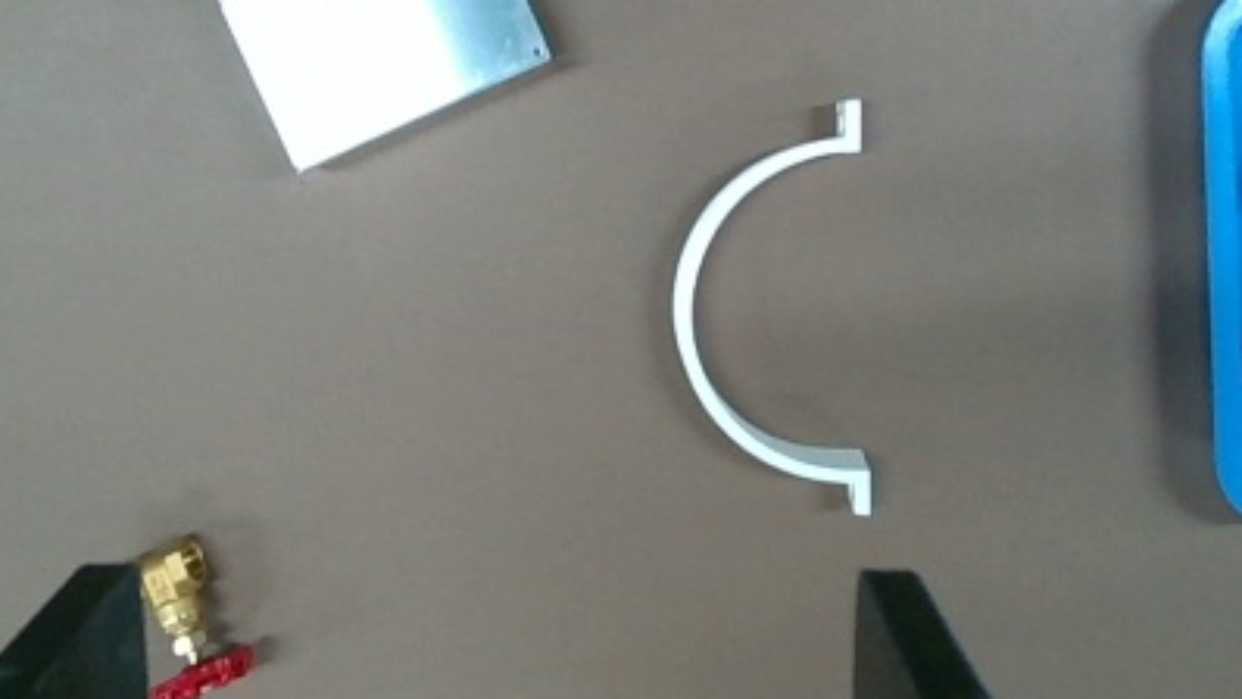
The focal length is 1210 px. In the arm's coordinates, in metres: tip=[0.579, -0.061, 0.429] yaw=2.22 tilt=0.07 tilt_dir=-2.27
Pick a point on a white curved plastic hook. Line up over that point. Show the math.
White curved plastic hook: at (825, 463)
Going straight down, the gripper lands at: (569, 284)
Error right in the image ≈ 0.123 m
Error up in the image ≈ -0.087 m
Image right, in the arm's axes = (cos(yaw), sin(yaw)) = (cos(2.22), sin(2.22)) = (-0.605, 0.797)
Image up, in the arm's axes = (-sin(yaw), cos(yaw)) = (-0.797, -0.605)
Move = error right · image right + error up · image up = 0.123 · (-0.605, 0.797) + (-0.087) · (-0.797, -0.605) = (-0.005, 0.151) m
Target = tip + move = (0.579, -0.061) + (-0.005, 0.151) = (0.574, 0.090) m
Length of the move = √((-0.005)² + 0.151²) = 0.151 m
Lined up to begin with (within 0.02 m)? 0.151 ≥ 0.02, so no
